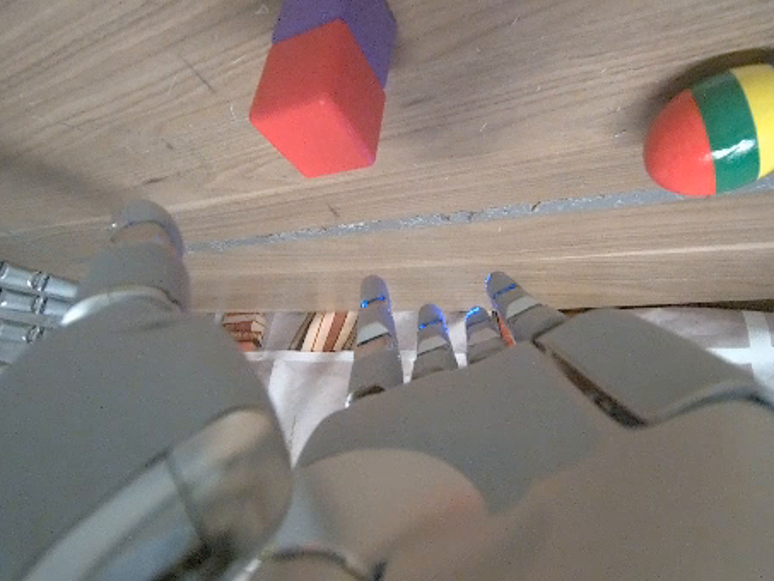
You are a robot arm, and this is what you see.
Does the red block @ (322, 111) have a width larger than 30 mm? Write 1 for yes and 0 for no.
1
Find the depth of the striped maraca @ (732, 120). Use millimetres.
181 mm
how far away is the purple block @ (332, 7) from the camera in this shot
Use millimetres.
161 mm
